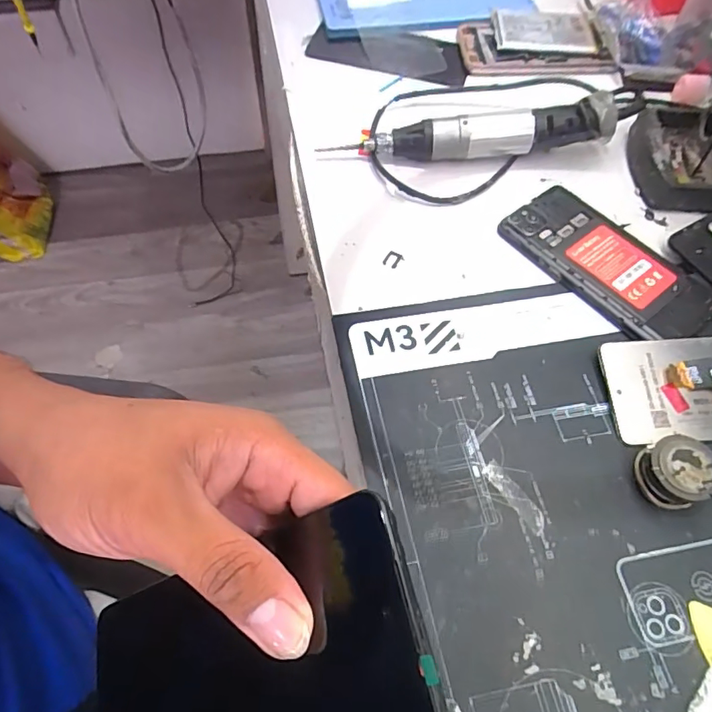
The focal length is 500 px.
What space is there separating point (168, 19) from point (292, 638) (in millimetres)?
937

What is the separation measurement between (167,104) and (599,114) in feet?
2.438

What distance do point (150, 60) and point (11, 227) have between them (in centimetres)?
79.3

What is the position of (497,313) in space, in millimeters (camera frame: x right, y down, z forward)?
(100, -27, 367)

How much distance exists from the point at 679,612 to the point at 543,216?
0.285 meters

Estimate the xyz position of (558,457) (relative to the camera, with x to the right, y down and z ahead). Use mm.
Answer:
(126, 65, 312)

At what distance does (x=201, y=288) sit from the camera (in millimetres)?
1404

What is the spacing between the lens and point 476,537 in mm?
283

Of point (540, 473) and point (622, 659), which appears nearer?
point (622, 659)

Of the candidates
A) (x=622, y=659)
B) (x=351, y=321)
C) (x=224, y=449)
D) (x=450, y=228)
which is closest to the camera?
(x=224, y=449)

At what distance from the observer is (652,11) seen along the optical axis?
0.555 metres

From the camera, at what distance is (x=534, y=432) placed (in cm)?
32.1

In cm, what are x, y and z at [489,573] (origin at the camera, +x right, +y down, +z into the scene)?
(7.5, 12.4, 27.4)

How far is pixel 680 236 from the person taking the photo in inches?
16.33

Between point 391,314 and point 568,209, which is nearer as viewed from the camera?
point 391,314

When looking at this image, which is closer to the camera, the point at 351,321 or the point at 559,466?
the point at 559,466

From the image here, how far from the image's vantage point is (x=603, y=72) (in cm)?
52.3

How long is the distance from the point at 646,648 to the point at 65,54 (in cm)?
161.2

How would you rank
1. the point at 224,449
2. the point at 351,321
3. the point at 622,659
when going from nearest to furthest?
the point at 224,449 < the point at 622,659 < the point at 351,321

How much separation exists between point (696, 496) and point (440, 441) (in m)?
0.144

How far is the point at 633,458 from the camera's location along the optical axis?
313 mm

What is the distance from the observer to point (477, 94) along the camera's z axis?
490mm

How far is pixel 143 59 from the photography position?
2.801 feet
